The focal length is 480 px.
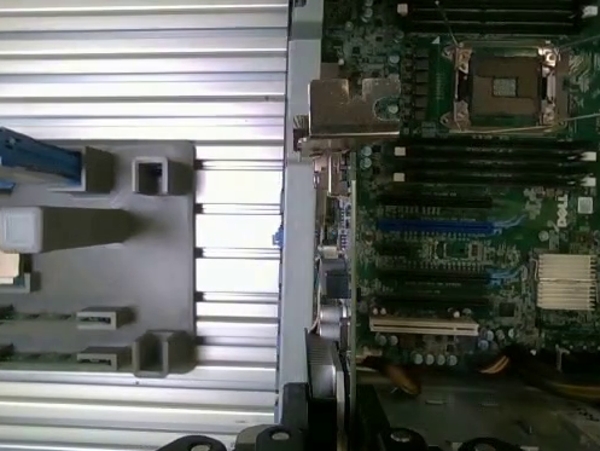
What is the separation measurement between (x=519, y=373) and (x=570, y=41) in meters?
0.26

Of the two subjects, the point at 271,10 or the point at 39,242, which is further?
the point at 271,10

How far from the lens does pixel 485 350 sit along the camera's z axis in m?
0.39

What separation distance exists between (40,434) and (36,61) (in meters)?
0.34

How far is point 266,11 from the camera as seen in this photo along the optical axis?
1.374ft

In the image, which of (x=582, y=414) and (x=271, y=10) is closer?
(x=582, y=414)

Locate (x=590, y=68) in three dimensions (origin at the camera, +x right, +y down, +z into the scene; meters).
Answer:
(0.235, -0.127, 0.382)

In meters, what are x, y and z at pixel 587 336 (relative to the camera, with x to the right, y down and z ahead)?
(0.232, 0.090, 0.385)

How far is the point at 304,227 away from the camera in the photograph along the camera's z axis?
0.802 ft

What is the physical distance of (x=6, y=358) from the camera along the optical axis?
0.41 meters

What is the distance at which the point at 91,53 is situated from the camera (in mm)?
428

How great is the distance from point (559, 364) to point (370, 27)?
0.31 meters

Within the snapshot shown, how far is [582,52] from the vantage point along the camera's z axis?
1.253 ft

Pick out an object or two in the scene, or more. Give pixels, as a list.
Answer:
- thin strip (324, 284)

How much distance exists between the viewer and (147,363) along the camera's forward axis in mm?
391

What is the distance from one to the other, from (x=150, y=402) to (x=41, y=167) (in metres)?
0.23

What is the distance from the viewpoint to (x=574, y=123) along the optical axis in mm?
383

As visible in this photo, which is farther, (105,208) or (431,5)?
(105,208)
